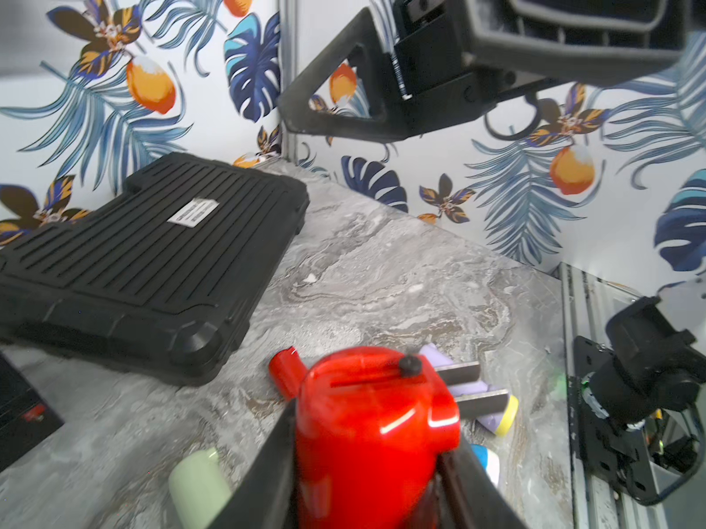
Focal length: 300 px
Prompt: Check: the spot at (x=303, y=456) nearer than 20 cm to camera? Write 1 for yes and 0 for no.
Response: 1

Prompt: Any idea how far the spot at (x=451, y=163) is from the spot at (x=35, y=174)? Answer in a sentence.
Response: The segment joining the spot at (x=451, y=163) and the spot at (x=35, y=174) has a length of 69.1 cm.

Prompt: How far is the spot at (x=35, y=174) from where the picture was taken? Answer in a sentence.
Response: In camera coordinates, the spot at (x=35, y=174) has a depth of 42.0 cm.

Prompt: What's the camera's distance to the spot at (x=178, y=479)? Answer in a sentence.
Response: The spot at (x=178, y=479) sits 26.3 cm from the camera.

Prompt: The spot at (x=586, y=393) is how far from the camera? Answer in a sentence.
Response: The spot at (x=586, y=393) has a depth from the camera of 38.1 cm.

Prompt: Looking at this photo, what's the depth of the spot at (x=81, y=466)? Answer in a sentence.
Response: The distance between the lens and the spot at (x=81, y=466) is 28.4 cm.

